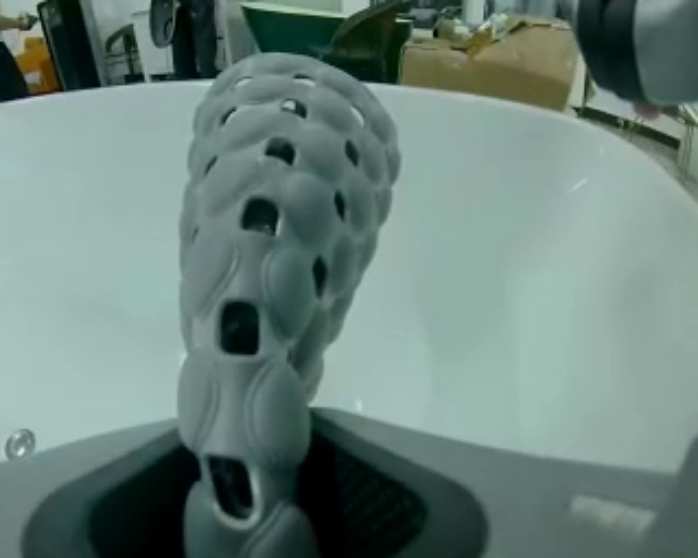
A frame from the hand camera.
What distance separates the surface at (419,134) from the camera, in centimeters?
34.6 cm
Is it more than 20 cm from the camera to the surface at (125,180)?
Yes
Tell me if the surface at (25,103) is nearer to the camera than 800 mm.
Yes
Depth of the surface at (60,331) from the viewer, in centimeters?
52.7 cm
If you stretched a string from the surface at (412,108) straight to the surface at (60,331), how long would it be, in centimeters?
77.0 cm
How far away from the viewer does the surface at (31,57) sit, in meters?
2.149 m
